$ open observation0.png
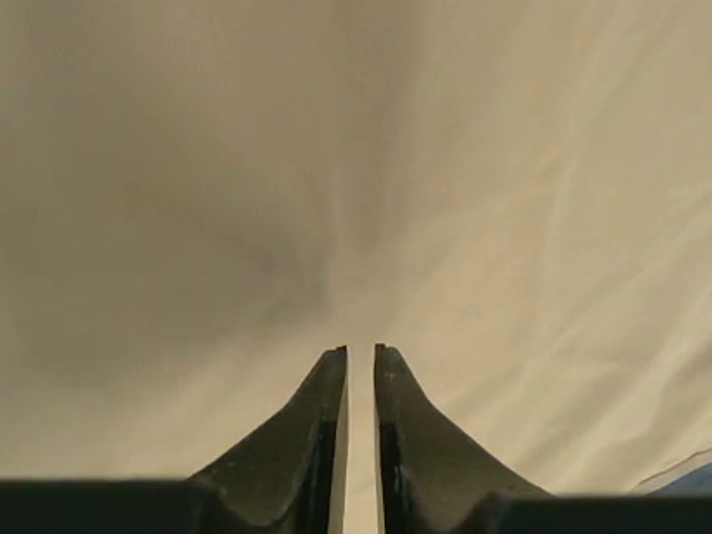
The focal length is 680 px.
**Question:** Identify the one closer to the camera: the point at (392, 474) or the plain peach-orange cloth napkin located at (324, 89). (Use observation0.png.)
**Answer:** The point at (392, 474)

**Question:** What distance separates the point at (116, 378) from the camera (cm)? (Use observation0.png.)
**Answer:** ~14.7 cm

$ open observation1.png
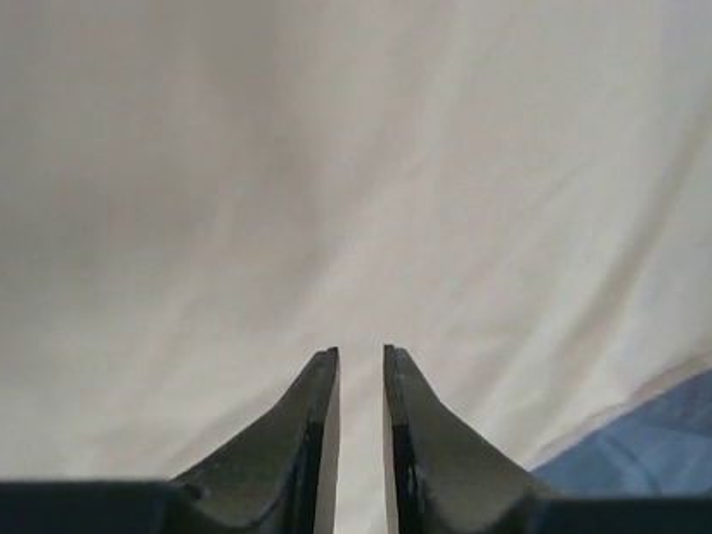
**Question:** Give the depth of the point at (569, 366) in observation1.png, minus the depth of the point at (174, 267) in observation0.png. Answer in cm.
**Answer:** 17.1 cm

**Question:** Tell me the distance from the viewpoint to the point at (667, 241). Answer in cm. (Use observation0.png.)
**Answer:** ~22.2 cm

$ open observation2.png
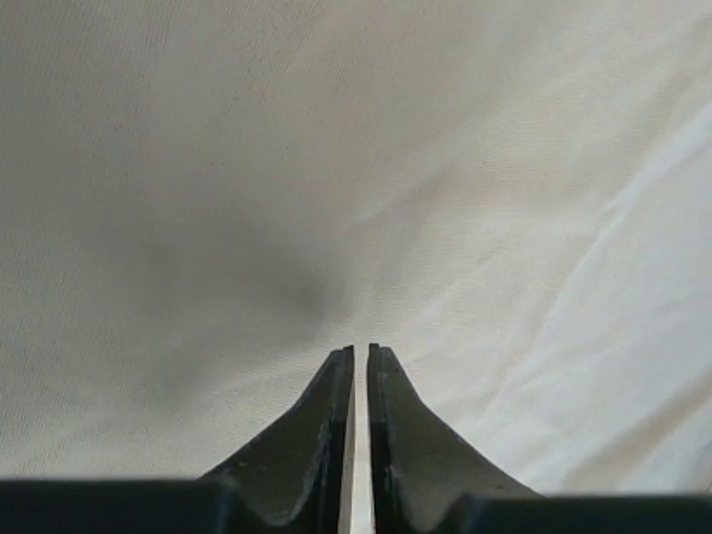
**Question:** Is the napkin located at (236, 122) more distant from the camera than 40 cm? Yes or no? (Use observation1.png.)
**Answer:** No

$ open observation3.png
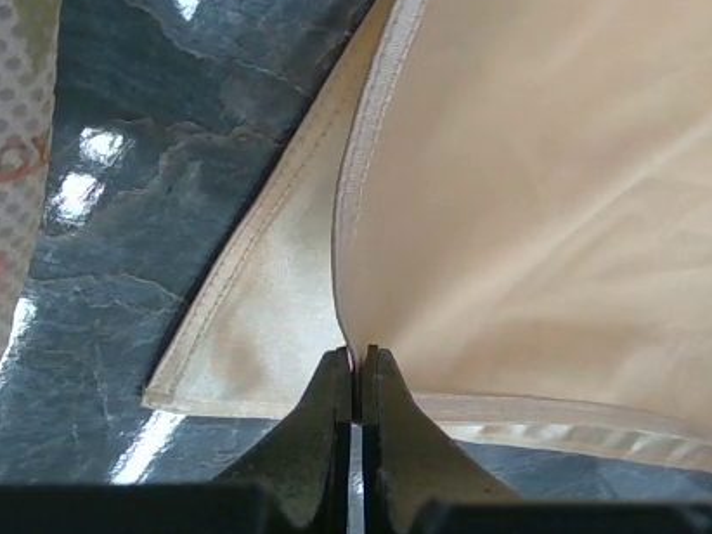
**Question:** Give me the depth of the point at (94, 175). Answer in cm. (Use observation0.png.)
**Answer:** ~12.7 cm

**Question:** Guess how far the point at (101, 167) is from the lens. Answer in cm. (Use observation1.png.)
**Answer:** ~15.9 cm

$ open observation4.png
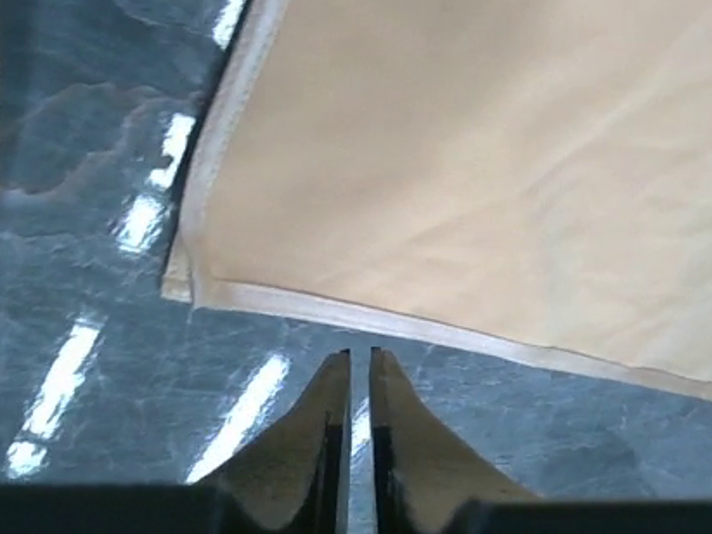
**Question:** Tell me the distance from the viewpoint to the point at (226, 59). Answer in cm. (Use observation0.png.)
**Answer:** ~12.9 cm

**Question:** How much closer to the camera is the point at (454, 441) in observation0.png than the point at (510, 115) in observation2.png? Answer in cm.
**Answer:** 5.8 cm

